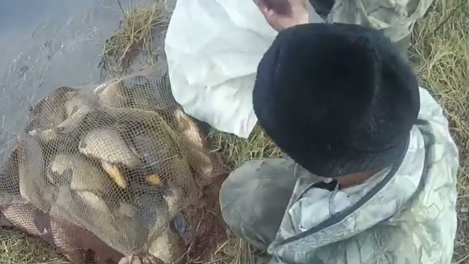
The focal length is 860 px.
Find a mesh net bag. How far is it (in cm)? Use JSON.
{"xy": [105, 172], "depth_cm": 215.4}
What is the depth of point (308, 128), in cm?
139.4
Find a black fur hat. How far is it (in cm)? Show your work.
Location: (337, 98)
Edge pixels: (262, 60), (409, 135)
Size in pixels = sqrt((409 - 262)^2 + (135 - 60)^2) = 165 px
Physical size ≈ 26.5 cm
Distance from the camera = focal length * physical size / size in pixels = 860 * 26.5 / 165 = 138.1 cm
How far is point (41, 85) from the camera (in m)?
2.508
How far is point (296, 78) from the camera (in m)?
1.376
